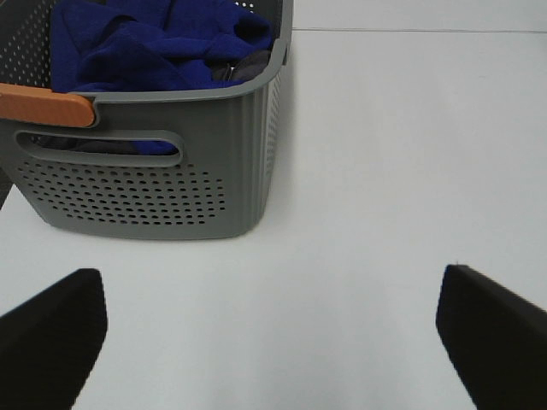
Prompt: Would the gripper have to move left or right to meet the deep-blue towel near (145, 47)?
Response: Should be left.

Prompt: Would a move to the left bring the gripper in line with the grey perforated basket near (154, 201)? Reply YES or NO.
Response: YES

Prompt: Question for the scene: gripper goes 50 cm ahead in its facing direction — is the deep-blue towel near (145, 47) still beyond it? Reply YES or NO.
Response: NO

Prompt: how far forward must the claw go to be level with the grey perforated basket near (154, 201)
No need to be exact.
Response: About 0.24 m, forward only.

